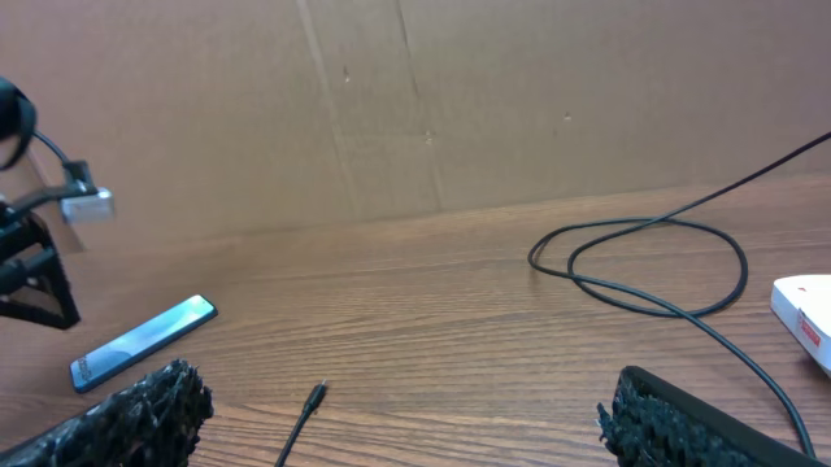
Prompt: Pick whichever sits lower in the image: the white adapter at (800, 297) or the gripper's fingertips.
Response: the gripper's fingertips

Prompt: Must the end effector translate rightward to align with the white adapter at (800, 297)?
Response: yes

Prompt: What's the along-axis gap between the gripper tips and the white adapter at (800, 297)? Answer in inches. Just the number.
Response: 6.8

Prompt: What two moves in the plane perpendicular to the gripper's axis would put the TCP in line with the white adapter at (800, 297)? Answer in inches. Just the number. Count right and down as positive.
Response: 10.5, 3.5

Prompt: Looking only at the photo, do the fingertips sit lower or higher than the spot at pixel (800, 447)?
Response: higher

